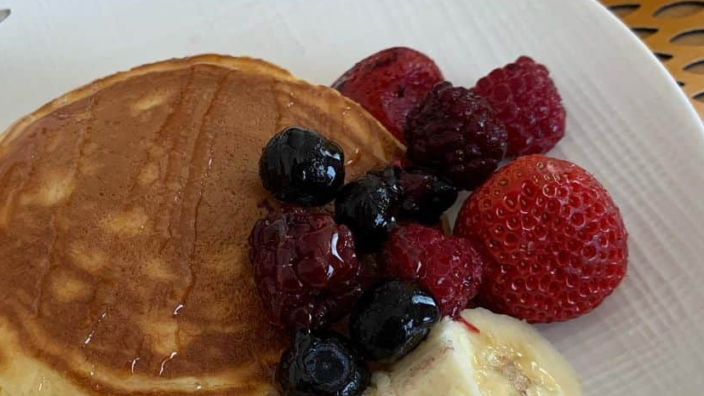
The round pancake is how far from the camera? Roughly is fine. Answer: approximately 23 centimeters
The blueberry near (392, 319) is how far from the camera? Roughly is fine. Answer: approximately 21 centimeters
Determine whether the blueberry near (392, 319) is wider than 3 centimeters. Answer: no
